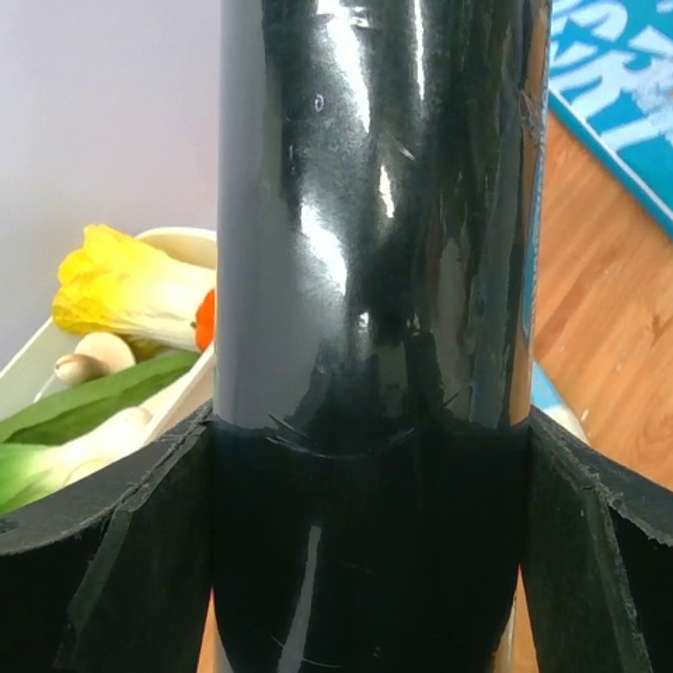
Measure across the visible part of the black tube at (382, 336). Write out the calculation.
Actual span: about 5.7 cm
Opposite edges: (219, 333), (527, 339)
Span in the image = sqrt((527 - 219)^2 + (339 - 333)^2) = 308 px
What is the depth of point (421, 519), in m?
0.106
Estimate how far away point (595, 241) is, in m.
0.445
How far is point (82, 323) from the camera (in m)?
0.593
